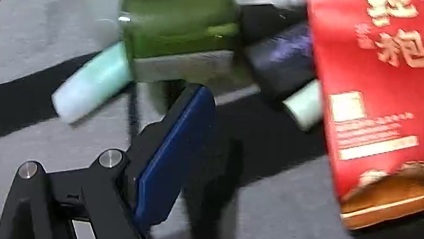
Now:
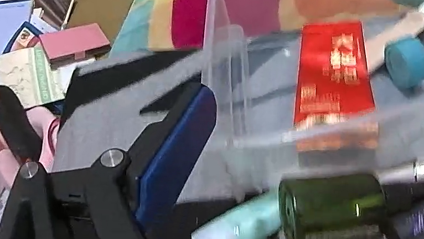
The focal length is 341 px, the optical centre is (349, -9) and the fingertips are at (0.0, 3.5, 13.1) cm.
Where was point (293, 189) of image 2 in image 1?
[126, 4]
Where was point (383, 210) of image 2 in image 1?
[238, 35]
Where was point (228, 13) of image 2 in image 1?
out of view
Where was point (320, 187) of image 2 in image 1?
[157, 1]
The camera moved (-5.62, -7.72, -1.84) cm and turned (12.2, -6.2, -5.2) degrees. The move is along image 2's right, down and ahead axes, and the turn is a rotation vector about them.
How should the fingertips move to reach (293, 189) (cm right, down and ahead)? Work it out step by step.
Same point in image 1: (126, 4)
Lens distortion: too large to triangulate
Depth by eye ≈ 14.9 cm
Right of the camera ≈ -2.8 cm
Down from the camera ≈ 9.9 cm
Offset = (right, down, depth) − fingertips = (-2.8, 9.9, 14.9) − (0.0, 3.5, 13.1) = (-2.8, 6.4, 1.8) cm
Between the fingers? no
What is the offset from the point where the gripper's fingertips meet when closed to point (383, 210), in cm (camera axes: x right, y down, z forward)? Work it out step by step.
Same point in image 1: (238, 35)
Lens distortion: too large to triangulate
Depth by eye ≈ 15.6 cm
Right of the camera ≈ 1.9 cm
Down from the camera ≈ 11.8 cm
Offset = (right, down, depth) − fingertips = (1.9, 11.8, 15.6) − (0.0, 3.5, 13.1) = (1.9, 8.3, 2.5) cm
Between the fingers? no
